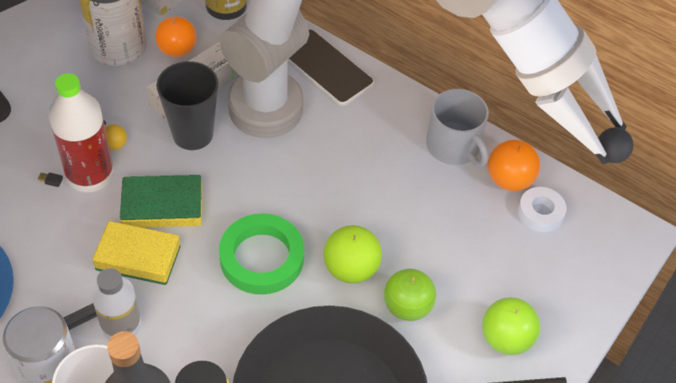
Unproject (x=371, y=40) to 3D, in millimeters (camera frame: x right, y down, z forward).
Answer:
(63, -288, 1979)

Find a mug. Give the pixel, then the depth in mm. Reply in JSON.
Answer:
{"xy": [460, 117], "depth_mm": 1559}

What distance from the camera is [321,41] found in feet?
5.411

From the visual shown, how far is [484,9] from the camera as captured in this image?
1012 mm

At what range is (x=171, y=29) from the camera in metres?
1.584

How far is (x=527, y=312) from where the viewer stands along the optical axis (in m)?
1.311

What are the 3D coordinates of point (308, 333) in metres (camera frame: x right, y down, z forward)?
(-0.038, 0.184, 1.338)

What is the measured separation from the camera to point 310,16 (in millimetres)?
2045

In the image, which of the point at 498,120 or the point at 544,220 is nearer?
the point at 544,220

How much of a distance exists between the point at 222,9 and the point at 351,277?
542 millimetres

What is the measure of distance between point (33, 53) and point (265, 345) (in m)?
0.640

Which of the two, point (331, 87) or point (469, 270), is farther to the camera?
point (331, 87)

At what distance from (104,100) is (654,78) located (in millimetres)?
848

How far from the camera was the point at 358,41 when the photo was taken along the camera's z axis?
6.575 feet

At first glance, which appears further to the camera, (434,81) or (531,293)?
(434,81)

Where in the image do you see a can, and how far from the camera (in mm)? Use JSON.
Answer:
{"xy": [37, 343], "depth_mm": 1208}

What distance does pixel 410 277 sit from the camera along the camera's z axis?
1.338m

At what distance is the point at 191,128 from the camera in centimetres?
147.1

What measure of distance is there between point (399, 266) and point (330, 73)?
0.357 meters
